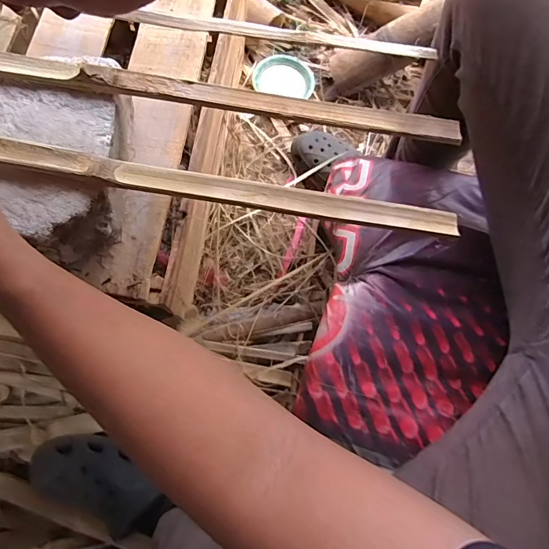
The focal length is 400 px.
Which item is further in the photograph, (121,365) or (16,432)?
(16,432)

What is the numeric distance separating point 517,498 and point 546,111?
1.058ft

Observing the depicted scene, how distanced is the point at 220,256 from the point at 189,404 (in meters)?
0.527

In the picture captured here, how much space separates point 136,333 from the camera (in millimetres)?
255

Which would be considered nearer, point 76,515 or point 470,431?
point 470,431

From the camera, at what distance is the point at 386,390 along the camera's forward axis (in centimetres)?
49.4

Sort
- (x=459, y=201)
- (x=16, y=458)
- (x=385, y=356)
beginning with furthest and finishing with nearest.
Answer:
(x=16, y=458)
(x=459, y=201)
(x=385, y=356)

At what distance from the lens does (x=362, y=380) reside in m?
0.490

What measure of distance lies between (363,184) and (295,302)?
25.8 centimetres

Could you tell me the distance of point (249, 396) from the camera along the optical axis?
26.4 cm

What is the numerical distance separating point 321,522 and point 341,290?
1.077 ft

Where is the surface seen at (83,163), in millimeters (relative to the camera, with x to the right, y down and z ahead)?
(-165, -96, 314)

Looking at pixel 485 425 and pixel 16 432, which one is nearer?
pixel 485 425

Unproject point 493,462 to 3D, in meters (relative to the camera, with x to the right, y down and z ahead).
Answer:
(0.163, 0.139, 0.355)

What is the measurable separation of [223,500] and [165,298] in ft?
0.755

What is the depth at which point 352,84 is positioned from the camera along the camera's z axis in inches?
32.52

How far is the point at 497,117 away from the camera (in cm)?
42.2

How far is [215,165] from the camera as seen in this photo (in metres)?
0.783

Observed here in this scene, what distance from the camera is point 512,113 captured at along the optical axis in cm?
40.6

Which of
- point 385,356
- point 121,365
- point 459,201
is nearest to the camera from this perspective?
point 121,365

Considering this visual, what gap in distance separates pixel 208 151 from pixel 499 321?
1.848ft

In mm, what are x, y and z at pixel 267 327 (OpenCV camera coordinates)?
(-19, 85, 711)

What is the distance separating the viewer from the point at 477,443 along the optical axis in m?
0.374
